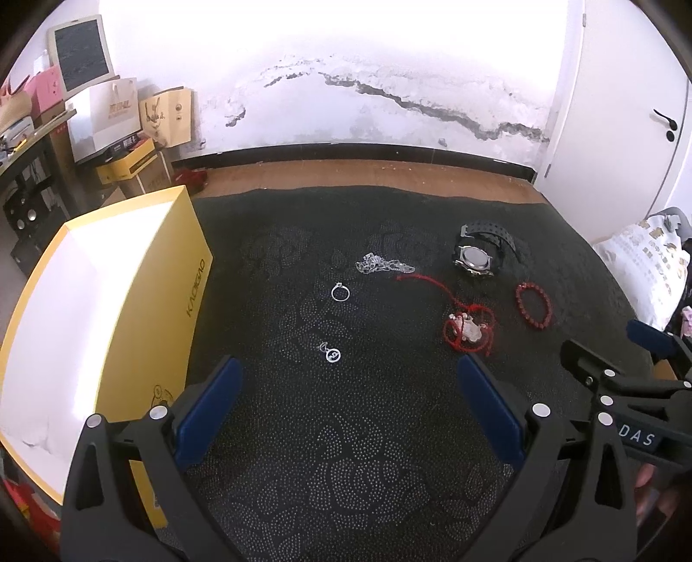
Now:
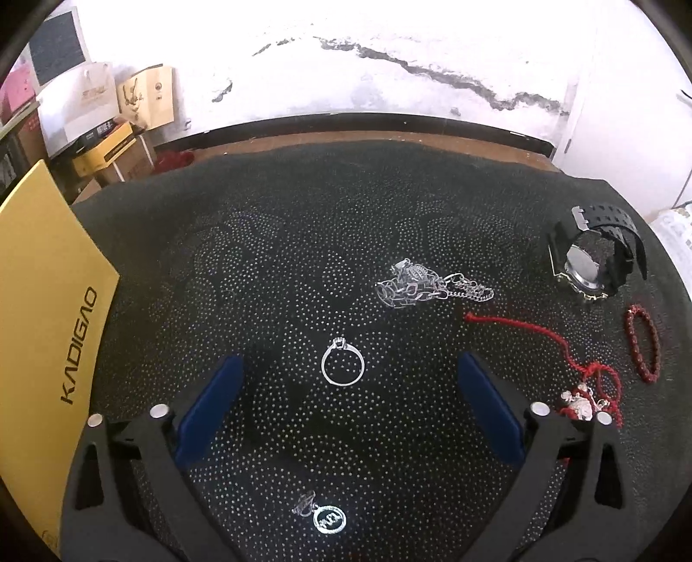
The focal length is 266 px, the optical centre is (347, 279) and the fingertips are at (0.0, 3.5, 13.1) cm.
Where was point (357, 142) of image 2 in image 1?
[351, 190]
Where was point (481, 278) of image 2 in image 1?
[410, 262]
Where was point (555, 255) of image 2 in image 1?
[457, 251]
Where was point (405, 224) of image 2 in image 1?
[372, 237]
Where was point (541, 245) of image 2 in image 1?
[451, 246]
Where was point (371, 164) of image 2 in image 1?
[358, 202]
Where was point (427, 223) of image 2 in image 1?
[384, 236]
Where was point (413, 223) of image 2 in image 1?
[377, 237]
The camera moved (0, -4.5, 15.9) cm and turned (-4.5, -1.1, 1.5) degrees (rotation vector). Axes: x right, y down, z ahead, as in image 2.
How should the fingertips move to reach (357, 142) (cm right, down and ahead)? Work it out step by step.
In image 1: (351, 190)
Lens distortion: too large to triangulate
Depth by eye ≈ 23.8 cm
Right of the camera ≈ 1.0 cm
Down from the camera ≈ -13.6 cm
Offset = (right, down, depth) - fingertips = (1.0, -13.6, 23.8) - (0.0, 3.5, 13.1) = (1.0, -17.1, 10.7) cm
Would closing now pinch that exact spot? no
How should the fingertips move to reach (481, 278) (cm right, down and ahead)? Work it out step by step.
In image 1: (410, 262)
Lens distortion: too large to triangulate
Depth by eye ≈ 14.0 cm
Right of the camera ≈ 7.8 cm
Down from the camera ≈ -0.1 cm
Offset = (right, down, depth) - fingertips = (7.8, -0.1, 14.0) - (0.0, 3.5, 13.1) = (7.8, -3.6, 0.9) cm
Would closing now pinch that exact spot? no
